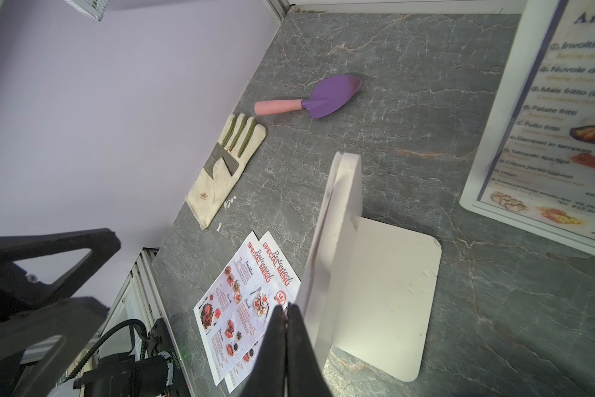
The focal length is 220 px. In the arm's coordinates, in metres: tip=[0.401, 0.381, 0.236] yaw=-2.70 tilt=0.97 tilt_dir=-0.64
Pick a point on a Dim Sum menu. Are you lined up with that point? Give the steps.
Dim Sum menu: pixel (543, 177)
Spot straight below the gripper: (388, 296)
Error right in the picture ≈ 0.131 m
Error up in the picture ≈ 0.084 m
Picture right, in the arm's axes = (cos(yaw), sin(yaw)) = (cos(-2.70), sin(-2.70)) = (-0.904, -0.427)
Picture up, in the arm's axes = (-sin(yaw), cos(yaw)) = (0.427, -0.904)
Move = error right × picture right + error up × picture up = 0.131 × (-0.904, -0.427) + 0.084 × (0.427, -0.904) = (-0.083, -0.132) m
New position = tip + move = (0.401, 0.381) + (-0.083, -0.132) = (0.318, 0.249) m
Length of the move = √((-0.083)² + (-0.132)²) = 0.156 m
Lined up (within 0.02 m)? 0.156 ≥ 0.02, so no
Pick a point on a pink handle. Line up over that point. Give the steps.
Pink handle: pixel (283, 105)
Spot straight below the gripper: (388, 296)
Error right in the picture ≈ -0.142 m
Error up in the picture ≈ 0.311 m
Picture right, in the arm's axes = (cos(yaw), sin(yaw)) = (cos(-2.70), sin(-2.70)) = (-0.904, -0.427)
Picture up, in the arm's axes = (-sin(yaw), cos(yaw)) = (0.427, -0.904)
Move = error right × picture right + error up × picture up = -0.142 × (-0.904, -0.427) + 0.311 × (0.427, -0.904) = (0.261, -0.221) m
New position = tip + move = (0.401, 0.381) + (0.261, -0.221) = (0.662, 0.160) m
Length of the move = √(0.261² + (-0.221)²) = 0.342 m
Lined up to begin with (within 0.02 m)? 0.342 ≥ 0.02, so no
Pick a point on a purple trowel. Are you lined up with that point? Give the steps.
Purple trowel: pixel (333, 91)
Spot straight below the gripper: (388, 296)
Error right in the picture ≈ -0.044 m
Error up in the picture ≈ 0.298 m
Picture right, in the arm's axes = (cos(yaw), sin(yaw)) = (cos(-2.70), sin(-2.70)) = (-0.904, -0.427)
Picture up, in the arm's axes = (-sin(yaw), cos(yaw)) = (0.427, -0.904)
Move = error right × picture right + error up × picture up = -0.044 × (-0.904, -0.427) + 0.298 × (0.427, -0.904) = (0.167, -0.251) m
New position = tip + move = (0.401, 0.381) + (0.167, -0.251) = (0.568, 0.130) m
Length of the move = √(0.167² + (-0.251)²) = 0.301 m
Lined up (within 0.02 m)? 0.301 ≥ 0.02, so no
